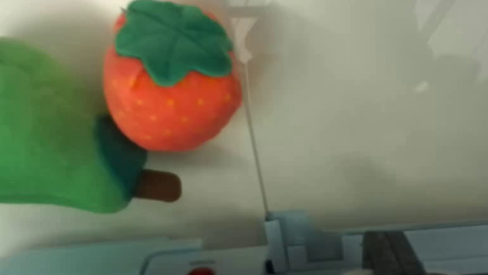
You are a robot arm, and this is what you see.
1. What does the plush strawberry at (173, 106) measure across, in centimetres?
4.6 cm.
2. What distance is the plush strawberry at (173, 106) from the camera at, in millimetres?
160 mm.
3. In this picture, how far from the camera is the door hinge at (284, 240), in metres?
0.208 m.
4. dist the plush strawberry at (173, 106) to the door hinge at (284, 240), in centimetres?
7.8 cm.
